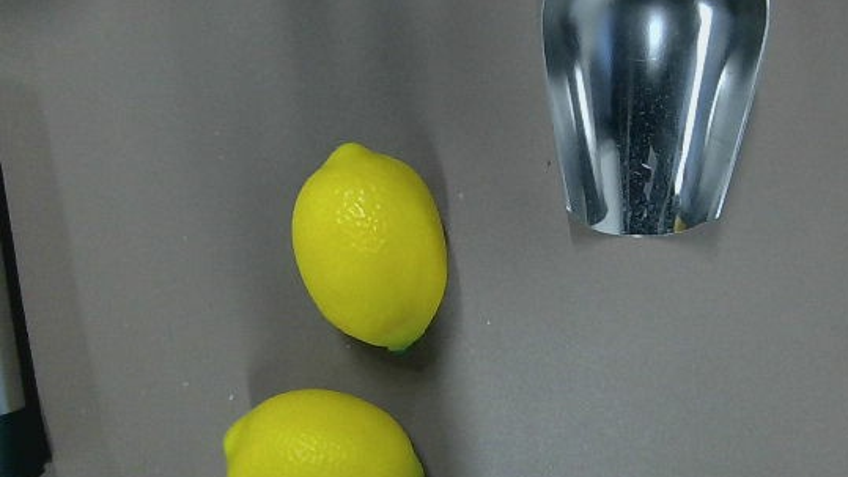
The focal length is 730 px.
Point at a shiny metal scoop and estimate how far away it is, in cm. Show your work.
Pixel: (655, 11)
Opposite edges: (543, 21), (766, 21)
Size in the image = 766 − 543 = 223 px
Actual size ≈ 9.6 cm
Distance = focal length × actual size ÷ size in the image = 730 × 9.6 ÷ 223 = 31.4 cm
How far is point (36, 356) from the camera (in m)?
0.369
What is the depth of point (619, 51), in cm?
32.1
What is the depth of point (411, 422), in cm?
35.8
